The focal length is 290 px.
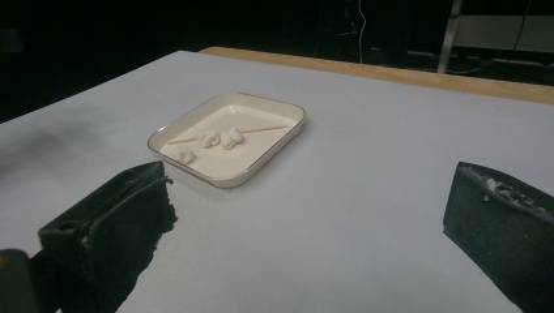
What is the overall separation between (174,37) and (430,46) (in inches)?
54.35

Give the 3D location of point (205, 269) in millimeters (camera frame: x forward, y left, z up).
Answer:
(211, 53, -84)

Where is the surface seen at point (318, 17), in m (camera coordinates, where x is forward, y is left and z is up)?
(1.561, -0.229, 0.767)

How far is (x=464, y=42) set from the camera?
145.8 cm

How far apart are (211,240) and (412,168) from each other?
192 millimetres

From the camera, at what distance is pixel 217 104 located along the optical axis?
40.4 centimetres

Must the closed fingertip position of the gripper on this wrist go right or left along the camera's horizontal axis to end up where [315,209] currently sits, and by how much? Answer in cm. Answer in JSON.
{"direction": "right", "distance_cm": 2.4}

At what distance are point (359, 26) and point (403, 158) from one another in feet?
5.685

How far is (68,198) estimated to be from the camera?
0.972 feet

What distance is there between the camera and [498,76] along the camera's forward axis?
5.230 ft

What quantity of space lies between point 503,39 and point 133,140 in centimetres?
169.2

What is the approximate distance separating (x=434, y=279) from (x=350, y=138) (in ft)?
0.545

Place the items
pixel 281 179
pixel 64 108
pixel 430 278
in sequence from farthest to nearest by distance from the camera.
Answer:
pixel 64 108
pixel 281 179
pixel 430 278

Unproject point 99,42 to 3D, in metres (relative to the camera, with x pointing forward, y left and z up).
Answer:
(0.935, 0.586, 0.378)

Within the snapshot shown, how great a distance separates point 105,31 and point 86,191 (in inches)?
34.12

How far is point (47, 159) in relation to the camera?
36.5cm

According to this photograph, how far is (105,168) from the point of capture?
1.088ft

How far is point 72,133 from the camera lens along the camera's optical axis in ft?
1.354

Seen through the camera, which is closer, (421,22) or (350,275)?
(350,275)

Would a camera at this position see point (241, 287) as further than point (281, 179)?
No

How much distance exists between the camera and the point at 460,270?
0.606 feet

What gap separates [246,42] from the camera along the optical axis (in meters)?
1.402

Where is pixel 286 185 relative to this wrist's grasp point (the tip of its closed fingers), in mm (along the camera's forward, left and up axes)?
(157, -1, -22)

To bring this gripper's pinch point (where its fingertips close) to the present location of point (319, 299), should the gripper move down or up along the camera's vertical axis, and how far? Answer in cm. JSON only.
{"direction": "down", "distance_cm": 8.6}

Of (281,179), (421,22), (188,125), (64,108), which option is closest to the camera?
(281,179)

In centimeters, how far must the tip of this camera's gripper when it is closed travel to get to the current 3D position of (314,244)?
12.1

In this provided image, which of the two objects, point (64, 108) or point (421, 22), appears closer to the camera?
point (64, 108)
